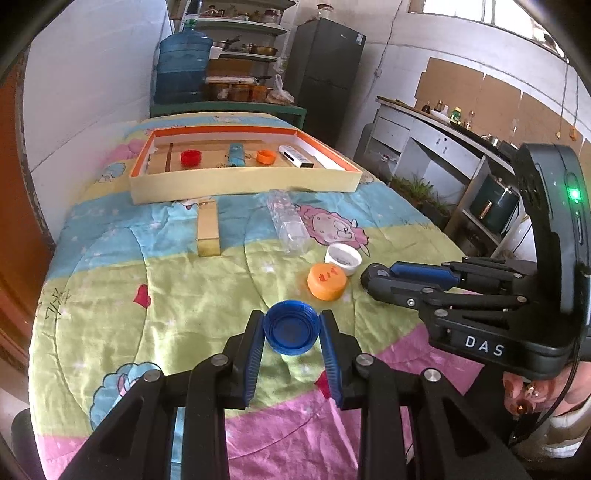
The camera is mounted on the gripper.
**hey, quick one: if someone slid the blue cap located at [290, 324] over to the shallow orange-rimmed tray located at [159, 177], would it be getting closer to the camera or farther from it?
(A) farther
(B) closer**
A

**If the blue cap located at [290, 324] stays put, which way does the shallow orange-rimmed tray located at [159, 177] go to reach it, right or left?
(A) right
(B) left**
A

**Is the orange cap located at [327, 279] narrower than 1 cm or not?
(A) No
(B) Yes**
A

**The shallow orange-rimmed tray located at [159, 177] is where the orange cap located at [327, 279] has to end up. Which way does it move, left or right?
(A) right
(B) left**
B

**Relative to the orange cap located at [327, 279], is the shallow orange-rimmed tray located at [159, 177] up or down in the image?
(A) up
(B) down**
A

